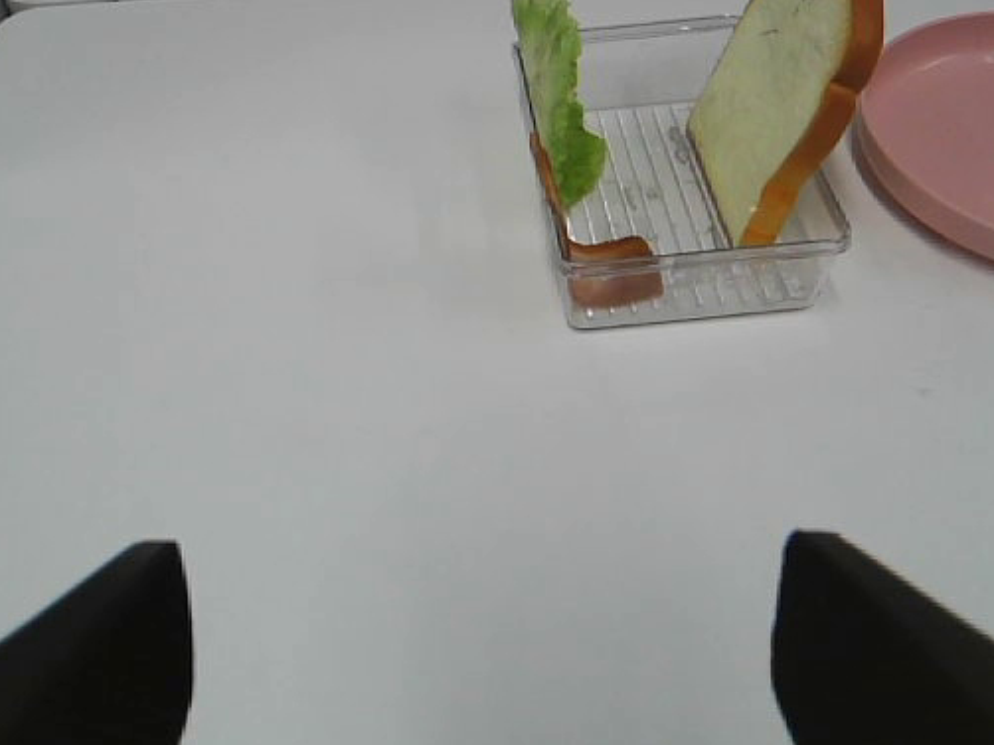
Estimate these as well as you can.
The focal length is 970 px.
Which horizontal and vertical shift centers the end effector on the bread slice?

Right by 14.7 cm, up by 1.2 cm

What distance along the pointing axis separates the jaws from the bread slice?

37.5 cm

